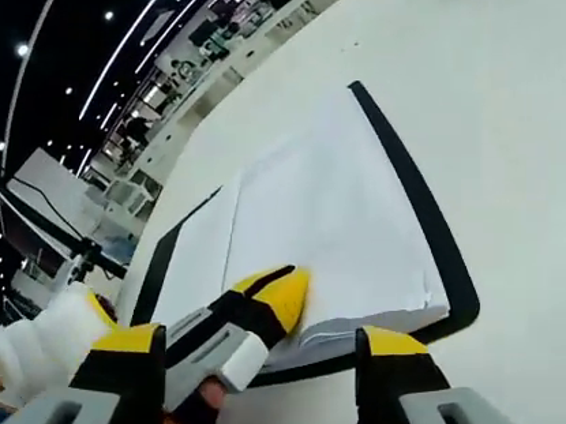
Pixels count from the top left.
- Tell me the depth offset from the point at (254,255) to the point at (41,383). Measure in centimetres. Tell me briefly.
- Approximately -18.2 cm.
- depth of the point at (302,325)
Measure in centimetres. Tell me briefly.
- That's 16.8 cm.
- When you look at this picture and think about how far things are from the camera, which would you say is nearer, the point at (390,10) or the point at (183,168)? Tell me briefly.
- The point at (390,10), by the look of it.
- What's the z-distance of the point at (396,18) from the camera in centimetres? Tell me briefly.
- The camera is 37.8 cm from the point at (396,18).
